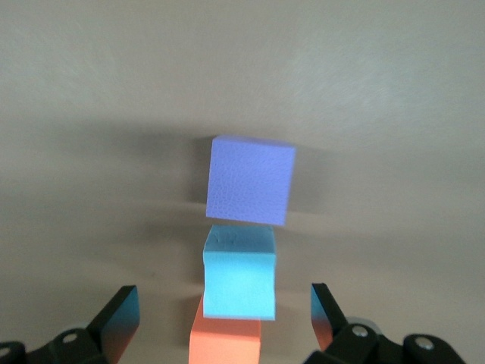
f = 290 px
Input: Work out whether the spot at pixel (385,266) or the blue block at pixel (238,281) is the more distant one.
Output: The spot at pixel (385,266) is more distant.
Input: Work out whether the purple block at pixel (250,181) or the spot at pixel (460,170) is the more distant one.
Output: The spot at pixel (460,170) is more distant.
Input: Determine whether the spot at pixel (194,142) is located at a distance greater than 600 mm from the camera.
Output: no
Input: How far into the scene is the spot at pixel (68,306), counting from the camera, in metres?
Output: About 0.325 m from the camera.
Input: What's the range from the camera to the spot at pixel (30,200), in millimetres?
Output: Looks like 295 mm.
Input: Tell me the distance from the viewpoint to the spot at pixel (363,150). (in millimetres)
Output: 270 mm from the camera.
